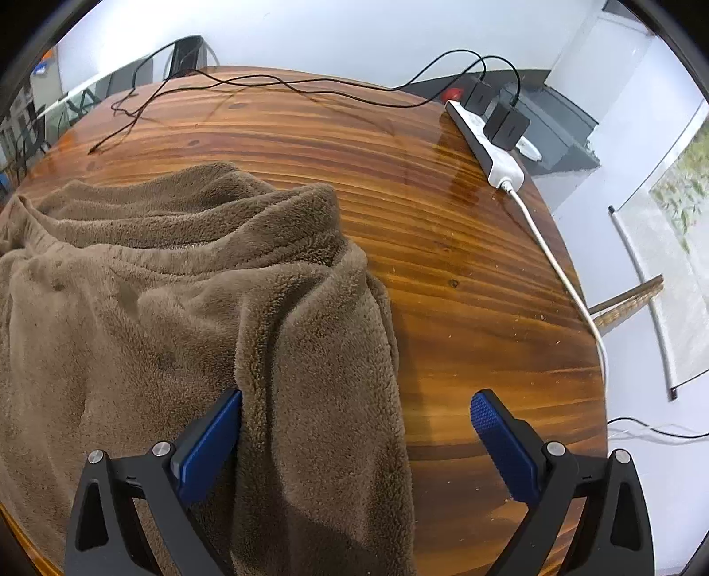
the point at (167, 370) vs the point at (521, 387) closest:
the point at (167, 370)
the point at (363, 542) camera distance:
8.0 cm
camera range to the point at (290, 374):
10.8 cm
